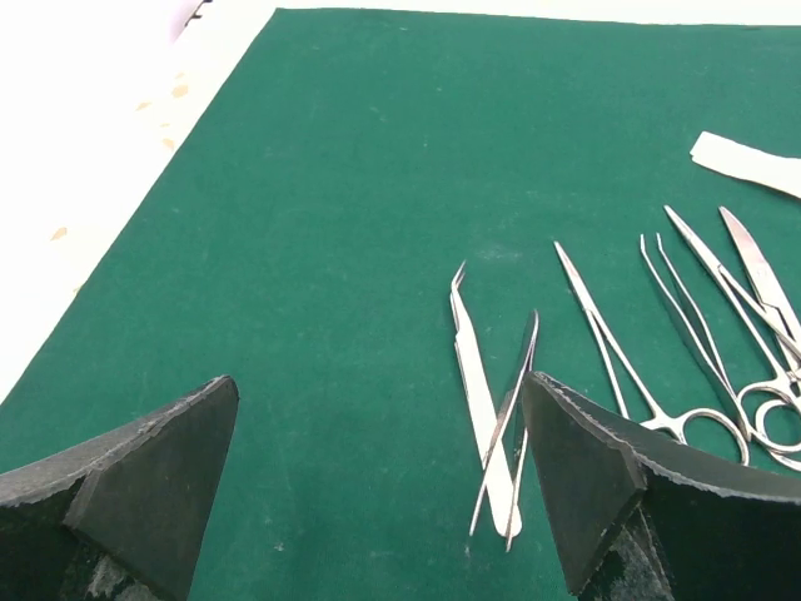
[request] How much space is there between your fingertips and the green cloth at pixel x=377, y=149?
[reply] Close to 19.0 cm.
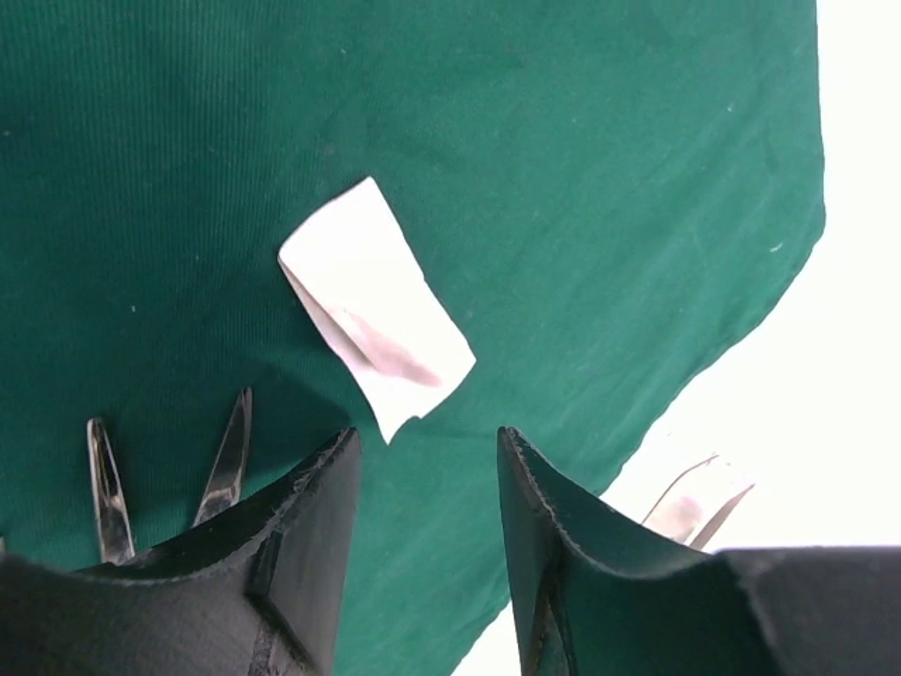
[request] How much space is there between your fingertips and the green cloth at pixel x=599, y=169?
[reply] Close to 8.7 cm.
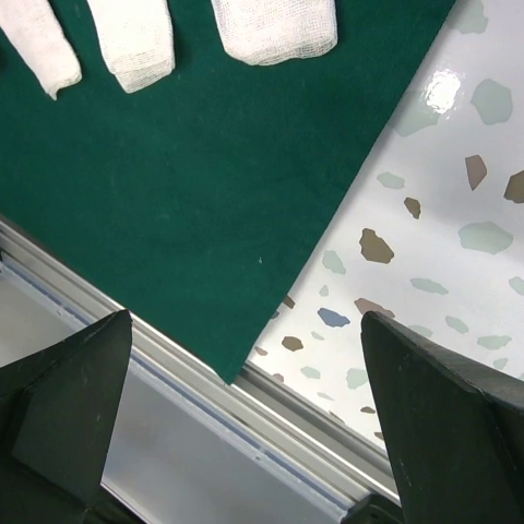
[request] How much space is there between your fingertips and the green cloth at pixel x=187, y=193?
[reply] Close to 11.6 cm.
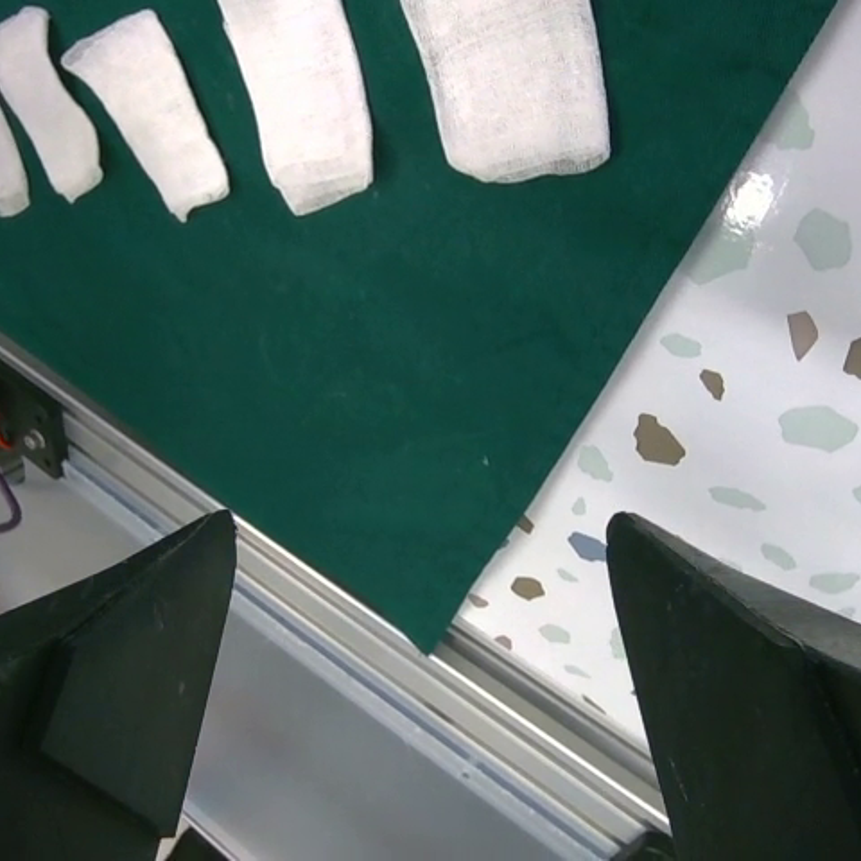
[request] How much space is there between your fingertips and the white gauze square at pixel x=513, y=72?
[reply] Close to 12.5 cm.
